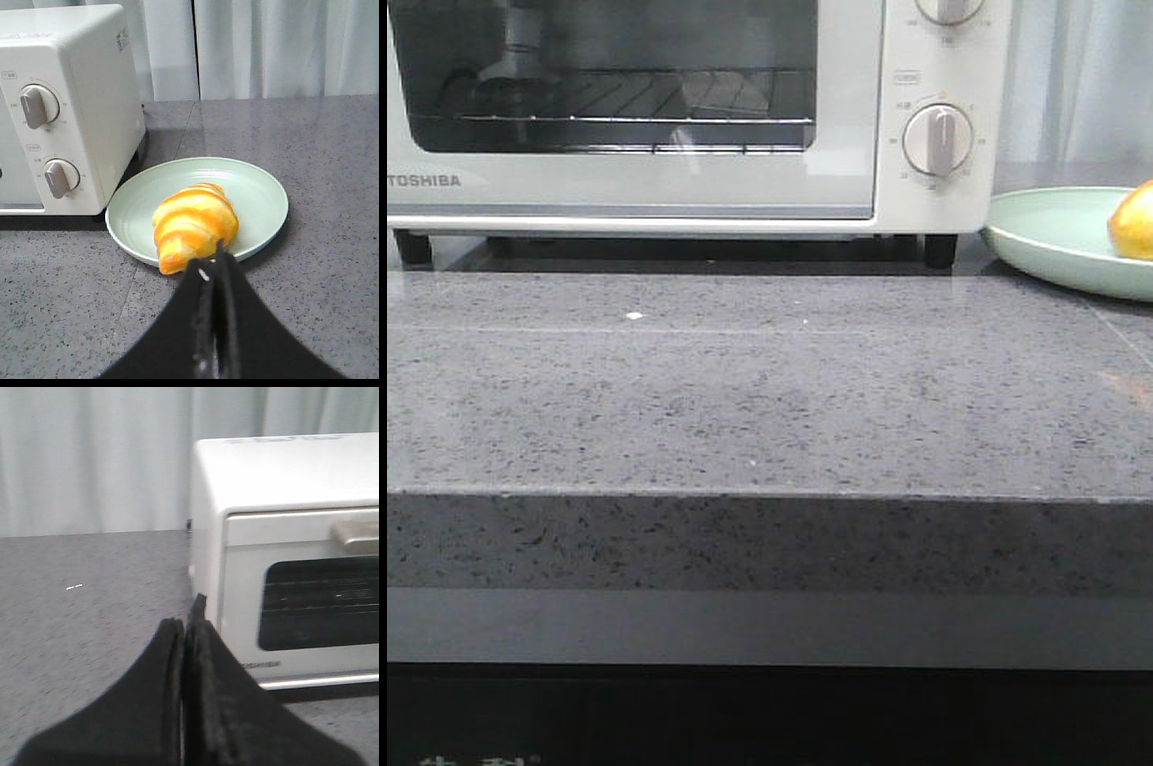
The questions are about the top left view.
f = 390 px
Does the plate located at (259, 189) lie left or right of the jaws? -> Going by the photo, right.
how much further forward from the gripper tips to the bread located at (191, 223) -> Estimated 20.8 centimeters.
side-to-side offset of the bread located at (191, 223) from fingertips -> 1.7 centimeters to the left.
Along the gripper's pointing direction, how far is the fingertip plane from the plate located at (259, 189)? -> Roughly 32.8 centimeters ahead of the tips.
